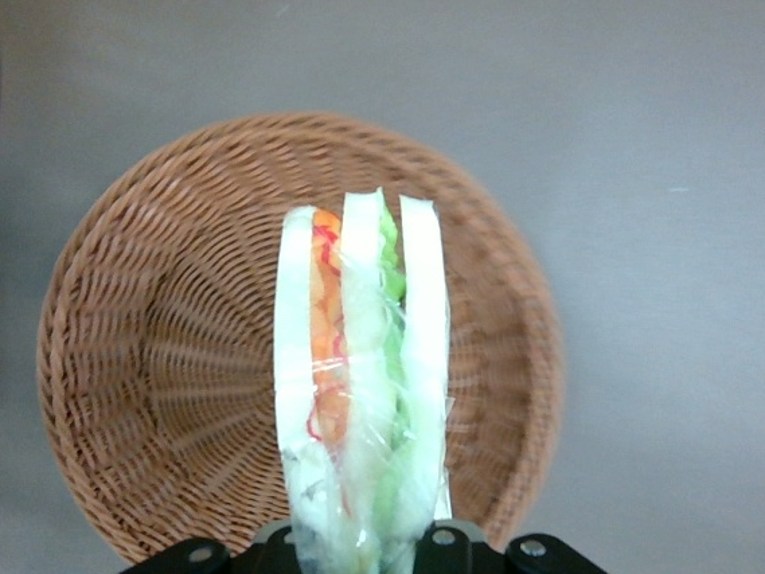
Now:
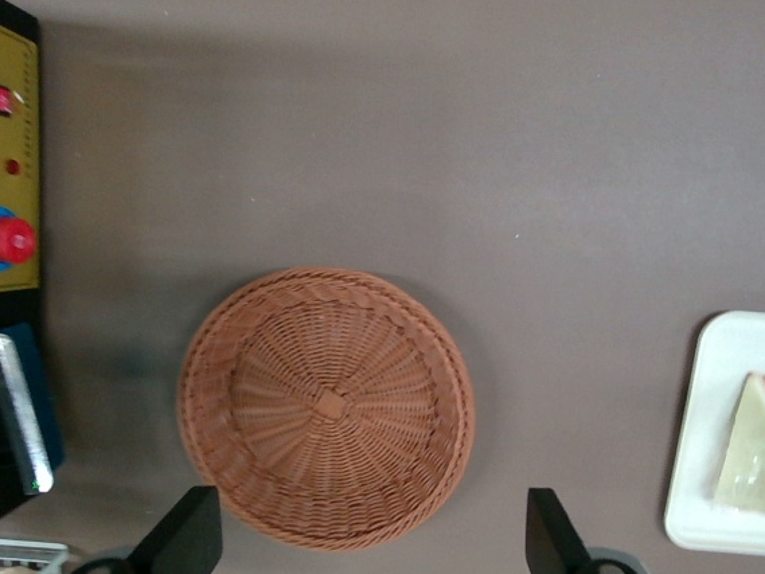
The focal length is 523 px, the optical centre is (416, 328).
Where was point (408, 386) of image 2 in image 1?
hidden
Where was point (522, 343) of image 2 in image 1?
[636, 361]
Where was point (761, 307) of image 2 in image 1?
out of view
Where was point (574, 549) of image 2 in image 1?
on the gripper
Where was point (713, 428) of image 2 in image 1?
out of view
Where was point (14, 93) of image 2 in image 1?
out of view
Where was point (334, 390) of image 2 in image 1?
hidden
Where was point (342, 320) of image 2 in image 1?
hidden
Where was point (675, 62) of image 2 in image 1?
out of view
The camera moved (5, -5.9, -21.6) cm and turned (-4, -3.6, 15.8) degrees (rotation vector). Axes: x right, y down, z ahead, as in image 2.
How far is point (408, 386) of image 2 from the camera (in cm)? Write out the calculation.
Same point in image 1: hidden, so can't triangulate
Depth by eye ≈ 53.8 cm
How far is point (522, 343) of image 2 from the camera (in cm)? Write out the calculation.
Same point in image 1: (636, 361)
Lens distortion: small
Without the rotation = (636, 361) rotated by (4, 3.6, -15.8) degrees = (672, 258)
Parallax in x = 672 - 522 = 150 px
Pixels from centre = 672 - 416 = 256 px
Depth = (focal length × move right - pixels from centre × move ahead) / parallax = (523 × 5 - 256 × (-21.6)) / 150 = (2615 - (-5529.6)) / 150 = 8144.6 / 150 = 54.3 cm
